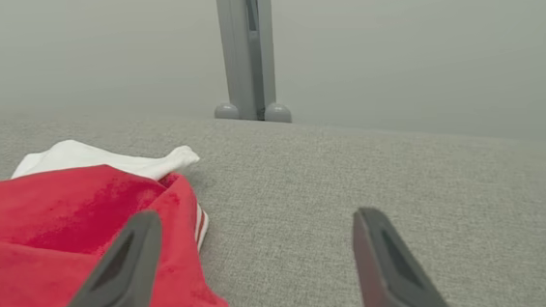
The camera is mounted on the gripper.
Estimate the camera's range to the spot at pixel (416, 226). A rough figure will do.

26 cm

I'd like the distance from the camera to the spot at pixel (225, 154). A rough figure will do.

34 cm

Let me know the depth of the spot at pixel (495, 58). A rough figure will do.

58 cm

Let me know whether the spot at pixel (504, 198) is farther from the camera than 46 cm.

no

